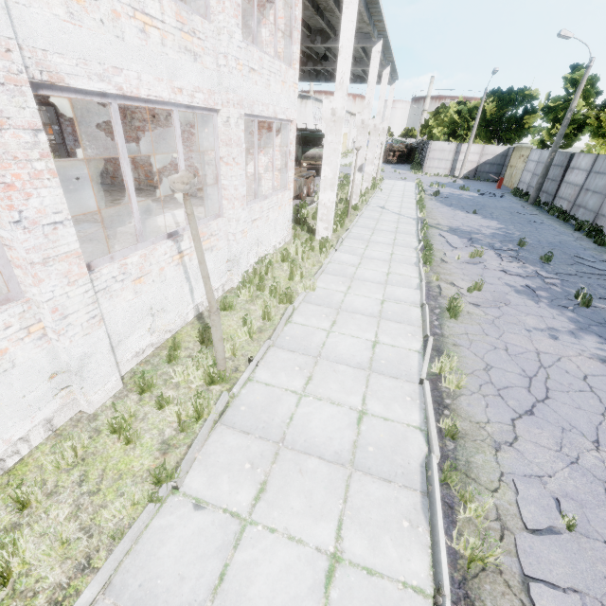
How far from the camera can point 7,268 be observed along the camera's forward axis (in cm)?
339

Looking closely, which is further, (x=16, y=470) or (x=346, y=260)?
(x=346, y=260)

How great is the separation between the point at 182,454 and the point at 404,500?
2893 mm

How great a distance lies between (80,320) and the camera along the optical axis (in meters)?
4.02

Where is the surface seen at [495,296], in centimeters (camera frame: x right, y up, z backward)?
(557, 18, -877)

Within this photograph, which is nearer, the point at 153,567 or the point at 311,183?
the point at 153,567

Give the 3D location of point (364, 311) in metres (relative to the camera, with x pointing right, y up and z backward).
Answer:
(1.53, -0.22, -7.58)

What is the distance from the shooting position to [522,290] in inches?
368

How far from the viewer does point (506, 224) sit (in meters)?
16.9

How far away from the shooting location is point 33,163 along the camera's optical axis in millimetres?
3150

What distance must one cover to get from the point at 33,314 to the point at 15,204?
132 cm

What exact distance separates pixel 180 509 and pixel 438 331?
19.7ft

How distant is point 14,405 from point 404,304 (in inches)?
303

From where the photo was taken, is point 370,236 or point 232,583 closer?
point 232,583

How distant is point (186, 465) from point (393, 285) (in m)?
7.18

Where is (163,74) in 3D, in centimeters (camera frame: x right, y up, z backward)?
(-217, 355, -471)

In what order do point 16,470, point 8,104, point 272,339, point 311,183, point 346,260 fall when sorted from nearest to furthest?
point 8,104
point 16,470
point 272,339
point 346,260
point 311,183

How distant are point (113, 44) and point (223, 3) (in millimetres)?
2773

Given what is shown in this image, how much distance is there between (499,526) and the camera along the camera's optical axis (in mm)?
3518

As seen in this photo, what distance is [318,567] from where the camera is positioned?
308 centimetres

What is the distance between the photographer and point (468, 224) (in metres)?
16.3

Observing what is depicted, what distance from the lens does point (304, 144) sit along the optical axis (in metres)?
28.9

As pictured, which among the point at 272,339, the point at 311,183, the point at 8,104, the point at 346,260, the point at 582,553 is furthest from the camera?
the point at 311,183
